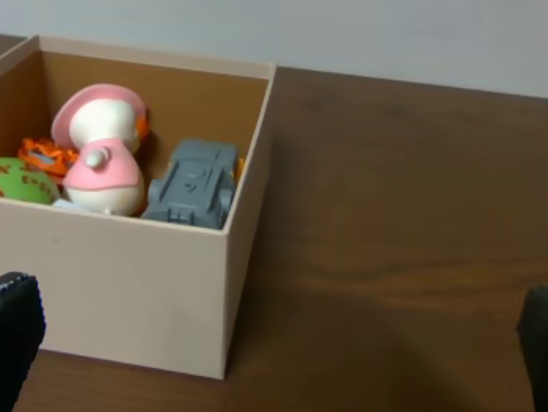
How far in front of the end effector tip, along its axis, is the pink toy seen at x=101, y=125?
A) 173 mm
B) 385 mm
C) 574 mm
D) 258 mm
D
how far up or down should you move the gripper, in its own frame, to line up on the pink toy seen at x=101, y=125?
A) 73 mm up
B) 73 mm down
B
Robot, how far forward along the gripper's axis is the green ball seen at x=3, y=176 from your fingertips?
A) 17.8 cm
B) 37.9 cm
A
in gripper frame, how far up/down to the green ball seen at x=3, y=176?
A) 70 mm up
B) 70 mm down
B
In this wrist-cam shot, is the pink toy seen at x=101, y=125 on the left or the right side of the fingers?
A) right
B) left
B
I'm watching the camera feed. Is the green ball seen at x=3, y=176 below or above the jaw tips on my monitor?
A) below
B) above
B
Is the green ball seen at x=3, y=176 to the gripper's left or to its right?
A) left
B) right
A
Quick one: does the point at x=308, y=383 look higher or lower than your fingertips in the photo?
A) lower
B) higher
A
